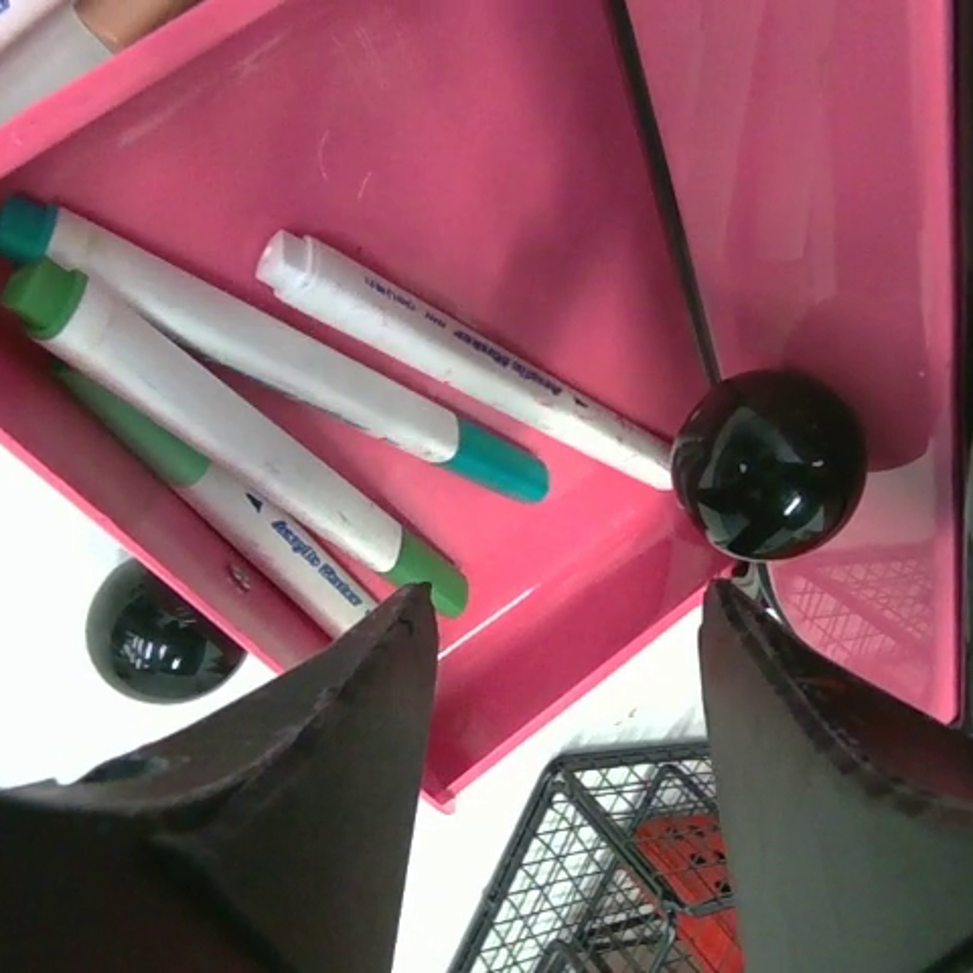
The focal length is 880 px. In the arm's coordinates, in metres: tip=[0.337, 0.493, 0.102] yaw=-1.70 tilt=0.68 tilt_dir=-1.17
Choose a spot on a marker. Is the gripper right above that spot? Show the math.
Marker: at (217, 325)
Where the gripper would land: (417, 460)
Offset right in the image ≈ -0.034 m
Offset up in the image ≈ 0.038 m
Image right, in the arm's axes = (cos(yaw), sin(yaw)) = (cos(-1.70), sin(-1.70)) = (-0.129, -0.992)
Image up, in the arm's axes = (-sin(yaw), cos(yaw)) = (0.992, -0.129)
Move = offset right · image right + offset up · image up = -0.034 · (-0.129, -0.992) + 0.038 · (0.992, -0.129) = (0.042, 0.029) m
New position = tip + move = (0.337, 0.493) + (0.042, 0.029) = (0.379, 0.522) m
Distance to move = √(0.042² + 0.029²) = 0.051 m
Lined up (within 0.02 m)? 0.051 ≥ 0.02, so no
